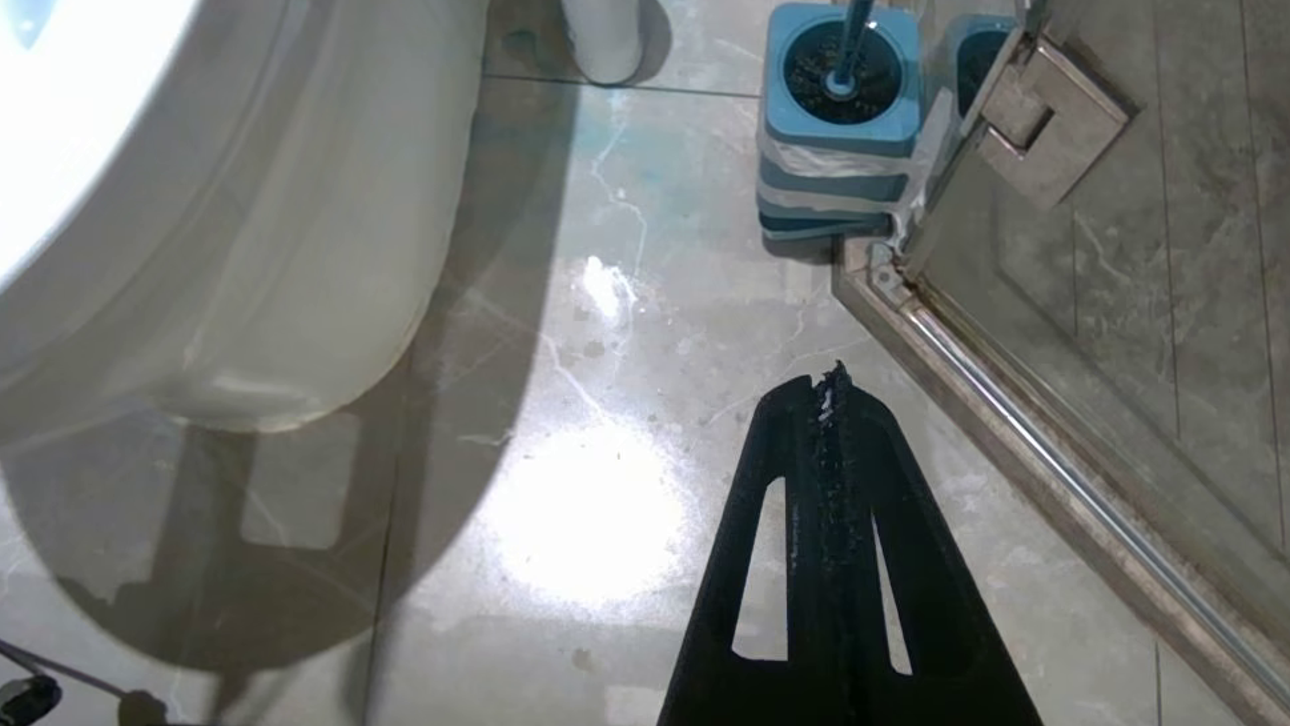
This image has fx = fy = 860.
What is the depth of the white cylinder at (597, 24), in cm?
69.0
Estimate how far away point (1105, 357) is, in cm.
53.1
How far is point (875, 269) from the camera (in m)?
0.648
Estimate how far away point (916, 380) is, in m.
0.676
